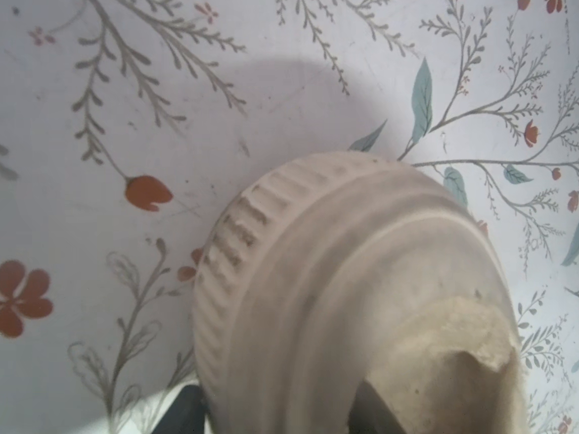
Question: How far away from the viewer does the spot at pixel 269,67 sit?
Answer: 9.7 centimeters.

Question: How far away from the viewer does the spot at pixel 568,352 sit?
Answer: 19.6 centimeters.

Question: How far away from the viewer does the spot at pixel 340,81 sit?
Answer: 10.8 centimeters.

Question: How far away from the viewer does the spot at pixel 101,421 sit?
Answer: 9.4 centimeters.

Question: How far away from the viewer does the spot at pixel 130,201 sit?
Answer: 8.8 centimeters.

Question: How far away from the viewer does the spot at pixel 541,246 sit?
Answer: 16.9 centimeters.

